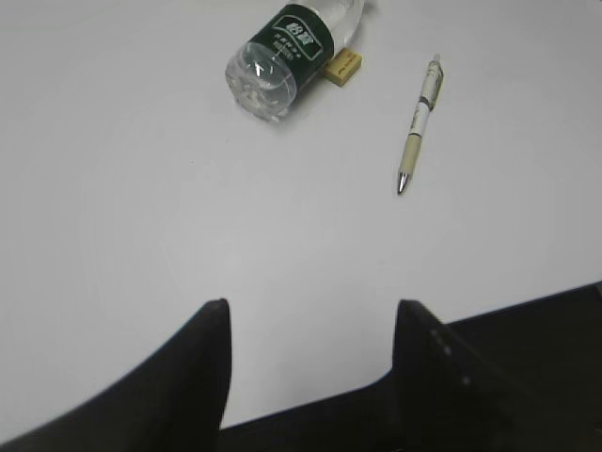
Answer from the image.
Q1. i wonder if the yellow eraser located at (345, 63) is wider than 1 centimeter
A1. Yes.

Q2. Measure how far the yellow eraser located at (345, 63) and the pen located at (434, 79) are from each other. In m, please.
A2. About 0.078 meters apart.

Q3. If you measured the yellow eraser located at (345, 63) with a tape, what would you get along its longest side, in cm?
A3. Maybe 3.4 centimeters.

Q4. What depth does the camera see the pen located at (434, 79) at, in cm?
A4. The depth is 40.6 centimeters.

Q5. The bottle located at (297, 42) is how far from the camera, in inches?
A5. Its depth is about 14.4 inches.

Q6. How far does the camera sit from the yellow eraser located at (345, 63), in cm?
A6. Estimated at 41.1 centimeters.

